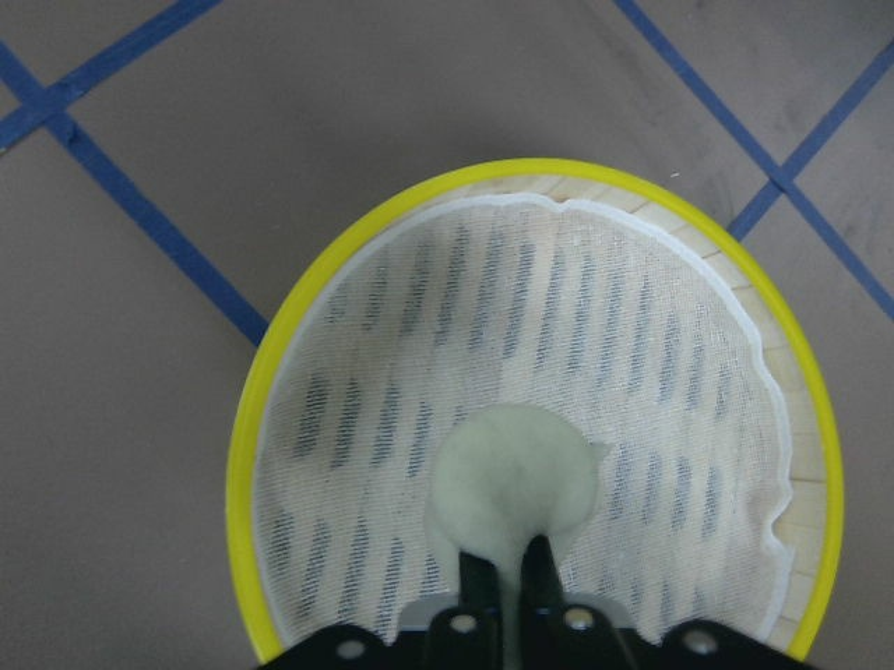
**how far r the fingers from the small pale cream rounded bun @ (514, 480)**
25 millimeters.

